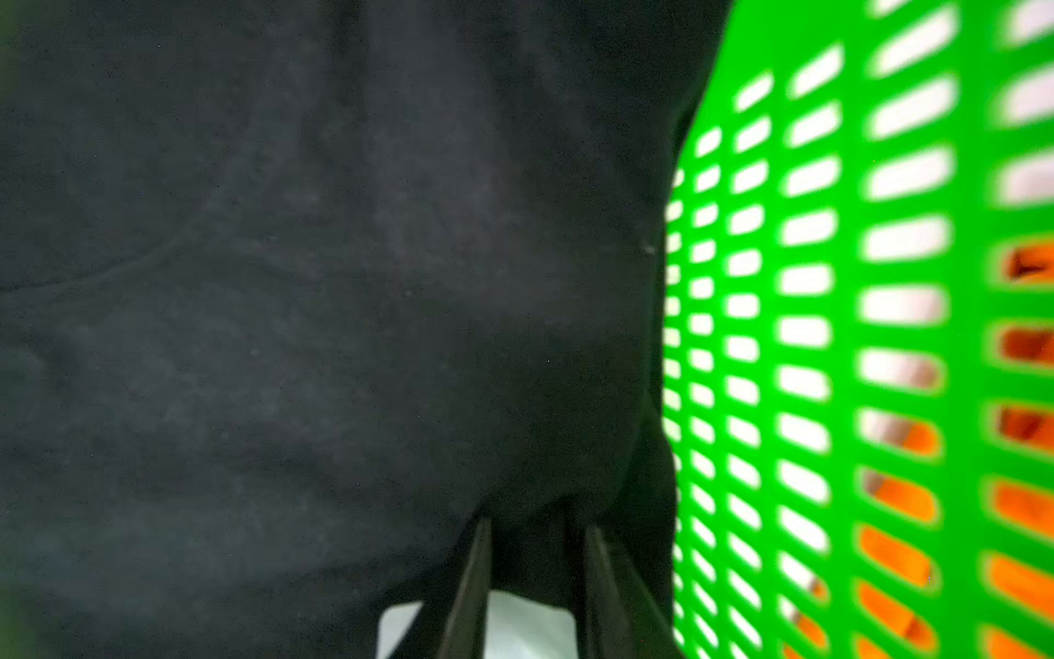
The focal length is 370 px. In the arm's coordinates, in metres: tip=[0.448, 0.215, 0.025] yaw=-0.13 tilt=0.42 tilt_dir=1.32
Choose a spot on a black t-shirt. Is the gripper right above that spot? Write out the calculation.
Black t-shirt: pixel (331, 209)
Where the gripper would land: (531, 522)
Error right in the image ≈ -0.046 m
Error up in the image ≈ 0.076 m
Image right, in the arm's axes = (cos(yaw), sin(yaw)) = (cos(-0.13), sin(-0.13)) = (0.992, -0.130)
Image up, in the arm's axes = (-sin(yaw), cos(yaw)) = (0.130, 0.992)
Move = error right × image right + error up × image up = -0.046 × (0.992, -0.130) + 0.076 × (0.130, 0.992) = (-0.036, 0.081) m
Target = tip + move = (0.448, 0.215) + (-0.036, 0.081) = (0.412, 0.296) m
Distance to move = √((-0.036)² + 0.081²) = 0.089 m
Lined up (within 0.02 m)? 0.089 ≥ 0.02, so no
